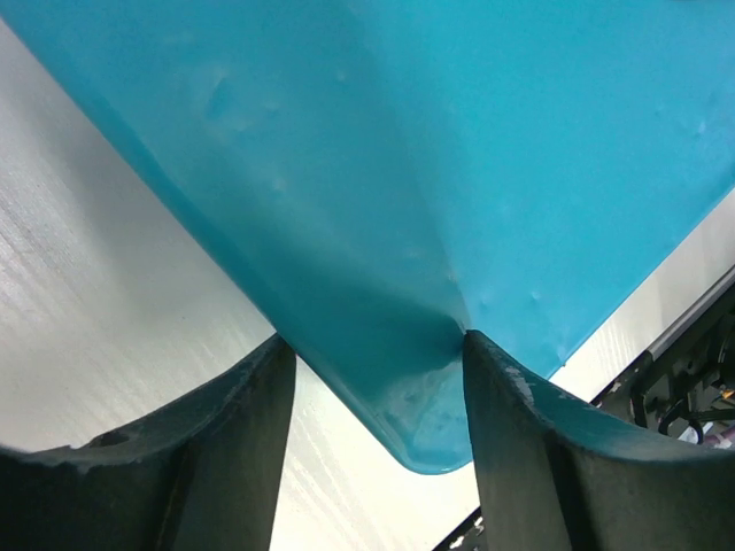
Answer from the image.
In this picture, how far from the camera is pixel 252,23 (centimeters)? 10.3
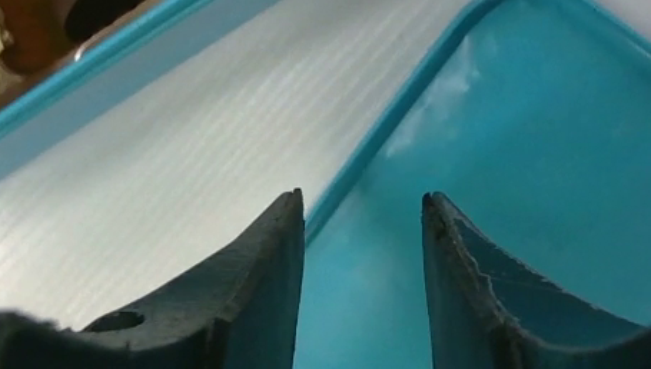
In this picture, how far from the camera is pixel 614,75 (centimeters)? 15.4
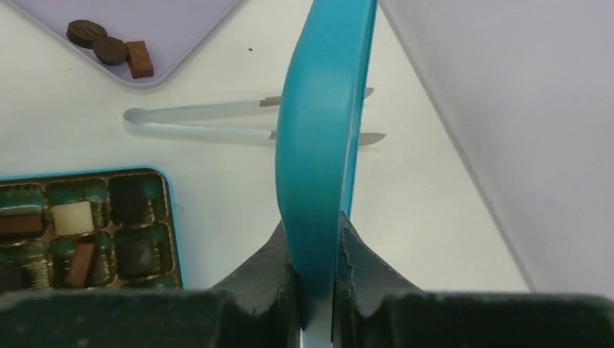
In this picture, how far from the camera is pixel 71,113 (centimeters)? 38.2
